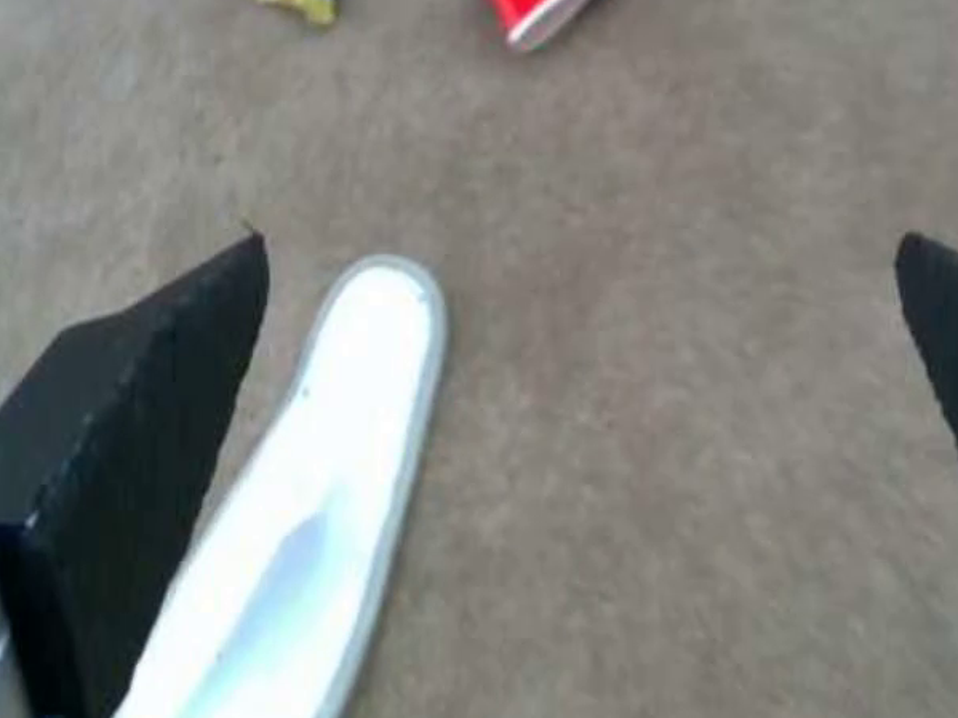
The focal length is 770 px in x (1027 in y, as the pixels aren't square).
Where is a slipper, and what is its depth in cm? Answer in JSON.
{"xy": [258, 645], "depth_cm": 36.0}
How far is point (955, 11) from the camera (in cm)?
55.9
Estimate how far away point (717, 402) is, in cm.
42.5
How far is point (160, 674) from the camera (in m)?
0.360
